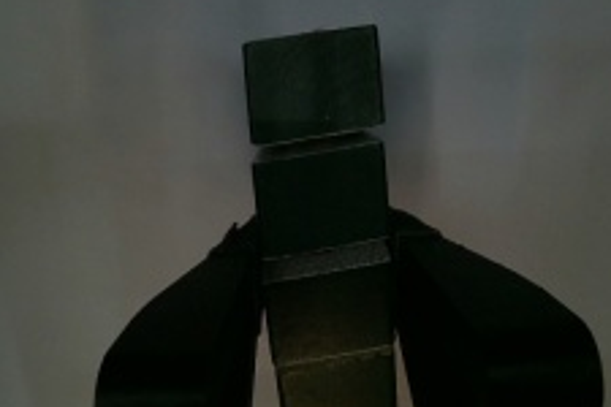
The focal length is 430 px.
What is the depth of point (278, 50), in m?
0.096
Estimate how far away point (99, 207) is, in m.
0.166
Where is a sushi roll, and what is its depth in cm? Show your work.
Pixel: (319, 93)
Edge pixels: (248, 93), (380, 78)
Size in pixels = √((380 - 248)² + (93 - 78)²) = 133 px
Physical size ≈ 3.0 cm
Depth = focal length × physical size / size in pixels = 430 × 3.0 / 133 = 9.7 cm
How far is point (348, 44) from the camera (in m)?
0.096
